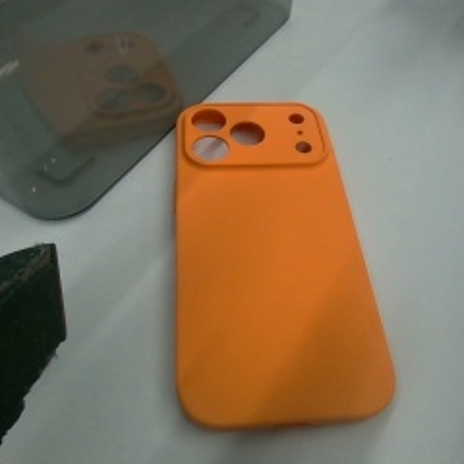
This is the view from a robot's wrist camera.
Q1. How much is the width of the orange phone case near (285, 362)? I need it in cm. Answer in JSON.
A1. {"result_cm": 7.3}

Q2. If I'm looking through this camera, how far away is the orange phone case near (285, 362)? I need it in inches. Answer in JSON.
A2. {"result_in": 5.7}

